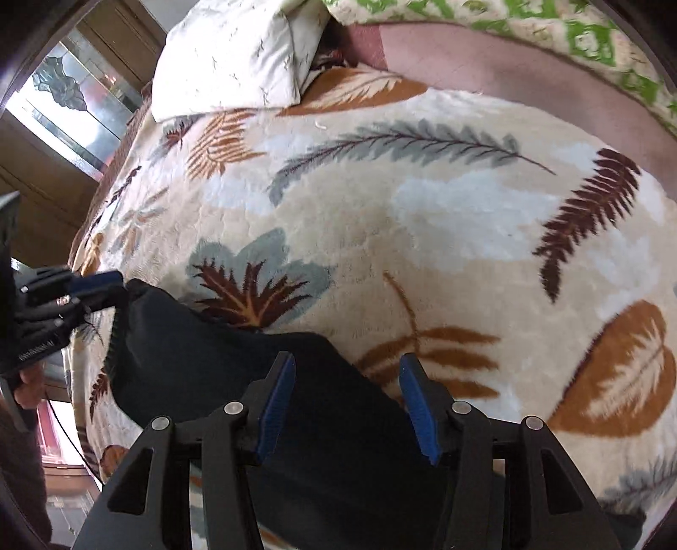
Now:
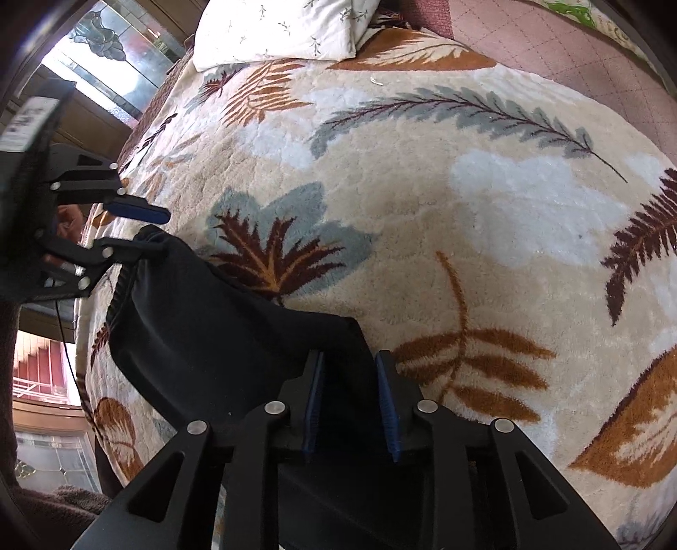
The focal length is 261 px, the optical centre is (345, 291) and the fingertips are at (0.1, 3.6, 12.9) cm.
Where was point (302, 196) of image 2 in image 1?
[267, 241]
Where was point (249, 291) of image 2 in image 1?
[233, 328]
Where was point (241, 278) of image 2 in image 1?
[225, 318]
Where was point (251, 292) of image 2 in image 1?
[235, 328]
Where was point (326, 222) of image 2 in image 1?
[290, 262]
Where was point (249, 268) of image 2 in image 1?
[231, 309]
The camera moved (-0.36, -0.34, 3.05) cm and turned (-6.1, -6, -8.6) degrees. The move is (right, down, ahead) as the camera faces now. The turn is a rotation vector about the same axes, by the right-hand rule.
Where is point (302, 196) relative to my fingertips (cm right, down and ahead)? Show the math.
In image 1: (267, 241)
Lens distortion: small
With the camera's turn undone = (267, 241) rotated by (6.1, 6, 8.6) degrees = (305, 204)
Disparity in y = 204 - 196 = 8 px, too small to triangulate
Depth by eye ≈ 17.2 cm
Right of the camera ≈ -3.0 cm
Down from the camera ≈ -6.7 cm
Offset = (right, down, depth) - fingertips = (-3.0, -6.7, 17.2) - (0.1, 3.6, 12.9) = (-3.1, -10.3, 4.3) cm
If I closed now, would that point be between the fingertips? no
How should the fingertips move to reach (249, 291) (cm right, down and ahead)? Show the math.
In image 1: (233, 328)
Lens distortion: too large to triangulate
Depth by eye ≈ 15.8 cm
Right of the camera ≈ -6.1 cm
Down from the camera ≈ 0.0 cm
Offset = (right, down, depth) - fingertips = (-6.1, 0.0, 15.8) - (0.1, 3.6, 12.9) = (-6.2, -3.6, 2.9) cm
If I closed now, would that point be between the fingertips? no
